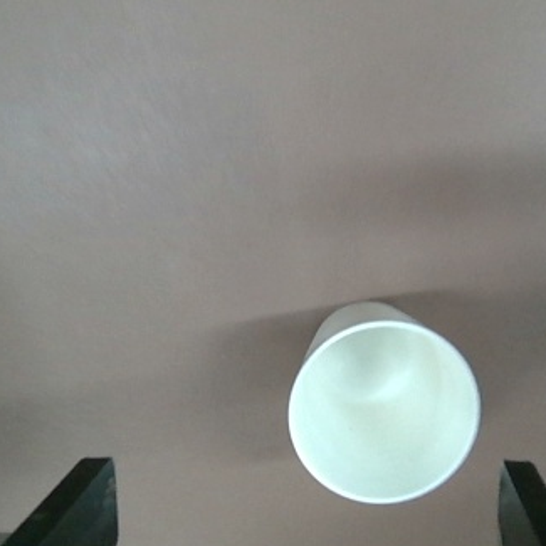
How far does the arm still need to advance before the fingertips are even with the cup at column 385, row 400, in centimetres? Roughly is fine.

17 centimetres

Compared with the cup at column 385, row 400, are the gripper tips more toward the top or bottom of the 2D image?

Bottom

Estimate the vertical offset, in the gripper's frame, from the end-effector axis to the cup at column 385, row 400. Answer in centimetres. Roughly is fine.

3 centimetres down

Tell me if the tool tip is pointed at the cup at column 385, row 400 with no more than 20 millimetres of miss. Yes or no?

No

